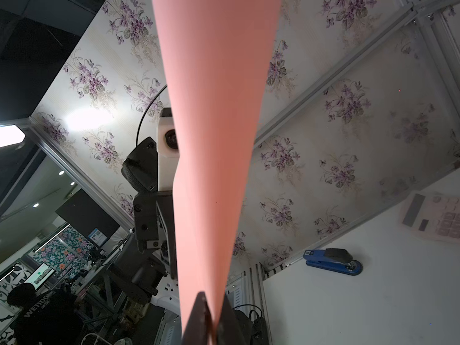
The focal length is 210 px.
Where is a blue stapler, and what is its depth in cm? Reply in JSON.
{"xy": [333, 259], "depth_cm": 56.4}
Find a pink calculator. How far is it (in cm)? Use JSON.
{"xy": [452, 218], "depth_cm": 45.8}
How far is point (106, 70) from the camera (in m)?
0.638
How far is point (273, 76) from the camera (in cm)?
60.2
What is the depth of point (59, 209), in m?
0.836
